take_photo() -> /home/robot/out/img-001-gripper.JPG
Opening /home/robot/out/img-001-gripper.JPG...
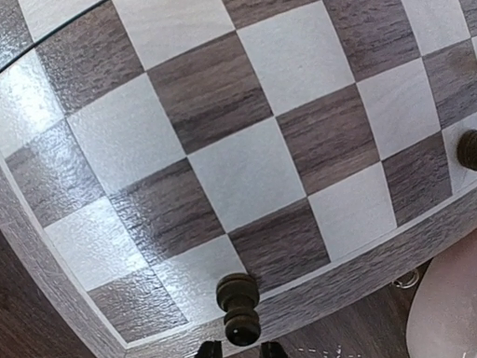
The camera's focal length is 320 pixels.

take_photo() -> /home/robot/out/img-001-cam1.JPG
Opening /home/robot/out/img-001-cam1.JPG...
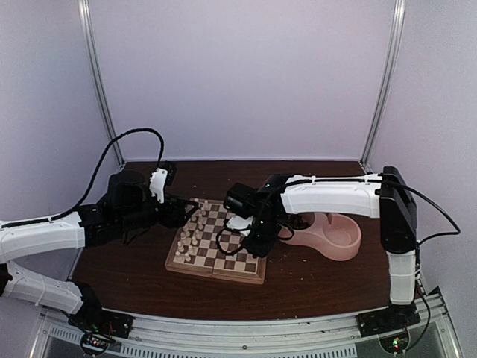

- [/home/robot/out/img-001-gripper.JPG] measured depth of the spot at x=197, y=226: 10.6 cm
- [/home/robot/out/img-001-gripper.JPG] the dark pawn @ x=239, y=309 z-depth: 9.6 cm
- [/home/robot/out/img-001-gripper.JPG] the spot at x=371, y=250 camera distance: 11.6 cm
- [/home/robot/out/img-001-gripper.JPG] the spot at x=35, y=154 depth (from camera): 9.3 cm
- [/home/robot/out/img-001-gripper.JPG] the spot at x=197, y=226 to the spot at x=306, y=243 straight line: 4.0 cm
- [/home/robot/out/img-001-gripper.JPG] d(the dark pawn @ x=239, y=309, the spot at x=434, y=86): 10.7 cm
